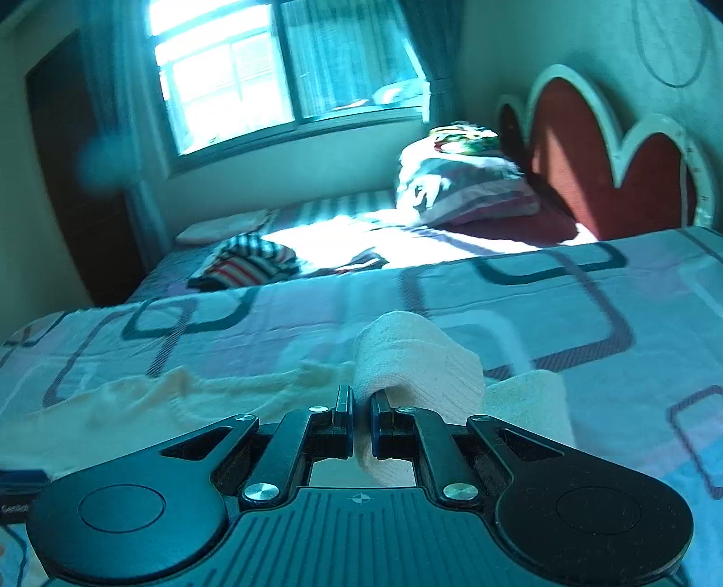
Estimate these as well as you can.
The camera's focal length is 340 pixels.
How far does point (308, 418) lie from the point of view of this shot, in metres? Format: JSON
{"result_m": 0.09}

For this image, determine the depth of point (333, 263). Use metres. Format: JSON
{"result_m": 1.10}

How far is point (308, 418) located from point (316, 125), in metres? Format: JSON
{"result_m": 1.97}

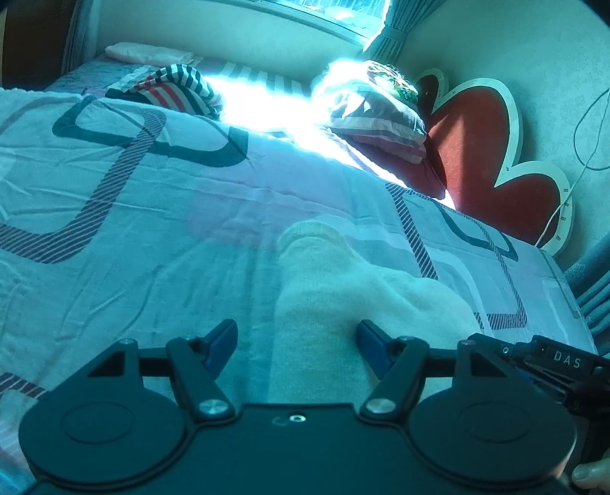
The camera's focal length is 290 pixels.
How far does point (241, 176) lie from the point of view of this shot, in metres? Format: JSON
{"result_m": 0.27}

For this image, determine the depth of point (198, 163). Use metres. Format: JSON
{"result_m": 0.26}

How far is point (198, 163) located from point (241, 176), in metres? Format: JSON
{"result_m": 0.05}

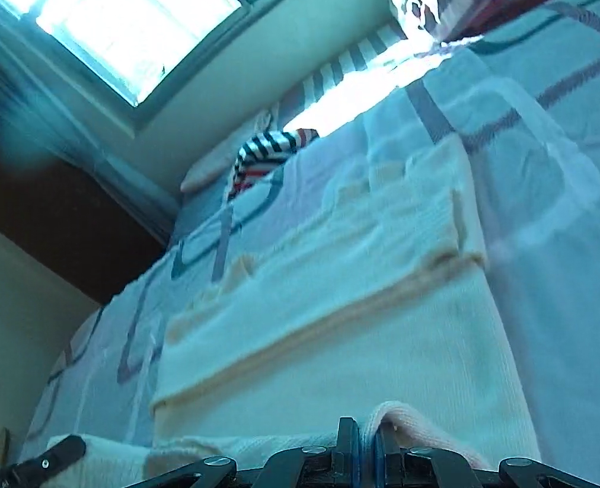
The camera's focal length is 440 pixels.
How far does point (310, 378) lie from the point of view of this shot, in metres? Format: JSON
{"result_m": 0.33}

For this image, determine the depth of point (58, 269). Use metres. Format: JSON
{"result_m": 2.79}

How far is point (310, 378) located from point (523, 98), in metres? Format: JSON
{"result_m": 0.33}

